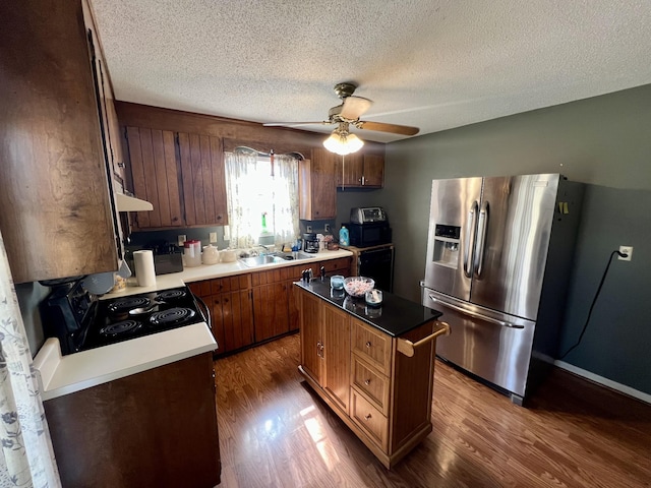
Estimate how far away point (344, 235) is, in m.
3.658
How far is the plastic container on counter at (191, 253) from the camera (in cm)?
269.1
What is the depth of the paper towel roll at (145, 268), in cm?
219.5
